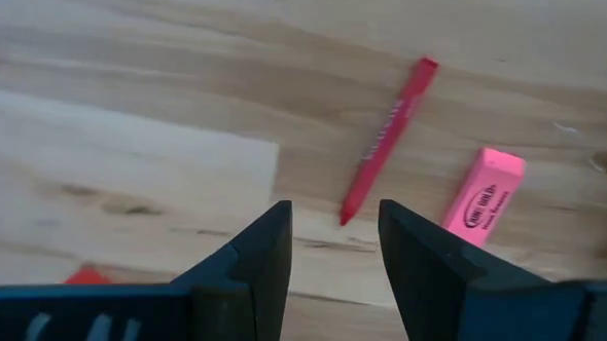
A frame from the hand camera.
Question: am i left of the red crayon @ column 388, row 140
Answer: yep

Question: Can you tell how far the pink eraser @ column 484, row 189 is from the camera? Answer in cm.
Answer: I'd estimate 16.2 cm.

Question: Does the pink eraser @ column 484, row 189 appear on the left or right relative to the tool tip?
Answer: The pink eraser @ column 484, row 189? right.

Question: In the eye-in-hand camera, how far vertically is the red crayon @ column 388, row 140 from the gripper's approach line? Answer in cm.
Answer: Offset is 0.8 cm up.

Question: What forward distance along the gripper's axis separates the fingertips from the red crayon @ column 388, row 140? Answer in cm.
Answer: 5.4 cm forward.

